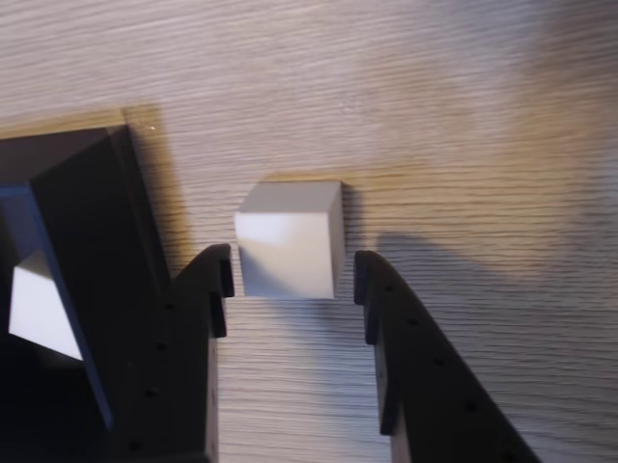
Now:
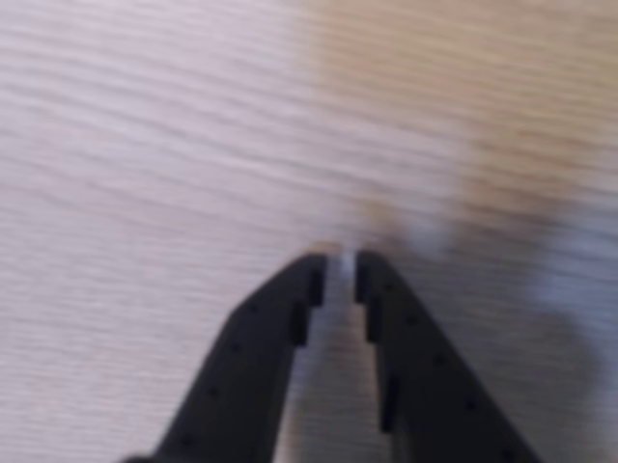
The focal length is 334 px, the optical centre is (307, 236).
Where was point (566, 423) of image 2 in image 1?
out of view
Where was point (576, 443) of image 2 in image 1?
out of view
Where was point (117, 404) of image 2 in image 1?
out of view
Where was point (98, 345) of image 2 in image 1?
out of view
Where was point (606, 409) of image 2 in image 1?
out of view
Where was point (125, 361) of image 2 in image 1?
out of view
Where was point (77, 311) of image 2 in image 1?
out of view
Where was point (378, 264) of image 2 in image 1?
on the gripper
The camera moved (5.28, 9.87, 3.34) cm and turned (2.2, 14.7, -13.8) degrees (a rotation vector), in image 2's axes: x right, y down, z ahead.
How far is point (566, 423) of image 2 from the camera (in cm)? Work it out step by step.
Same point in image 1: out of view, so can't triangulate
Estimated depth ≈ 12.8 cm
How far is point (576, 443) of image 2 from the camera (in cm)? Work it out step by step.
Same point in image 1: out of view, so can't triangulate
Estimated depth ≈ 12.9 cm
